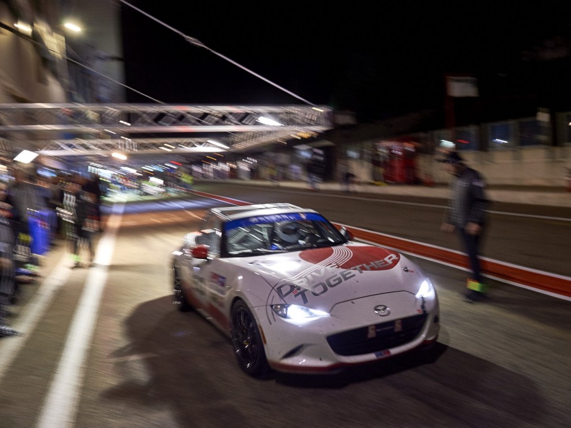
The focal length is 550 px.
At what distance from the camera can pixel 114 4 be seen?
54700mm

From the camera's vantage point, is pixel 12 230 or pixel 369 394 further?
pixel 12 230

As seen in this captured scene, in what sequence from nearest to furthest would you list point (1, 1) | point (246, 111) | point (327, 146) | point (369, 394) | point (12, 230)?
point (369, 394)
point (12, 230)
point (1, 1)
point (246, 111)
point (327, 146)

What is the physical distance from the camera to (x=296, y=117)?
26652 millimetres

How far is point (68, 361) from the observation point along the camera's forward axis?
5722mm

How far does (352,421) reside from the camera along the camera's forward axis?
3.83 metres

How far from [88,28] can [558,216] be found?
53531 mm

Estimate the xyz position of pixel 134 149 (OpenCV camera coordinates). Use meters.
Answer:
(-12.32, -5.23, 44.80)

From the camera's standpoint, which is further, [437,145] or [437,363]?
[437,145]

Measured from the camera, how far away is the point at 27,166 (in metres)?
16.5

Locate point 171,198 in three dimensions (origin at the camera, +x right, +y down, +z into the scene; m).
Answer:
(-8.65, -1.19, 41.67)

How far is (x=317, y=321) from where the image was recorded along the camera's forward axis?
14.2 feet

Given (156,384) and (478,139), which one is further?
(478,139)

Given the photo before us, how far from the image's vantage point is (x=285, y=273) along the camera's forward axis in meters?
4.91

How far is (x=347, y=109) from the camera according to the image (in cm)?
4151

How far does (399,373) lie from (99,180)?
11476 millimetres

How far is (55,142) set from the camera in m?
36.8

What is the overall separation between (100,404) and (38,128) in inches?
846

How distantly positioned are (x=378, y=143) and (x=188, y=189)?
2179 centimetres

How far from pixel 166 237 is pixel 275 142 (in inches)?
1470

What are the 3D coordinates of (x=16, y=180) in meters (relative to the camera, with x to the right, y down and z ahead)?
(-5.49, -0.68, 11.25)

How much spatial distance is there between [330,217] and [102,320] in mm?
13173

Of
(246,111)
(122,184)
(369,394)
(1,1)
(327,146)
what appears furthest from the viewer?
(122,184)
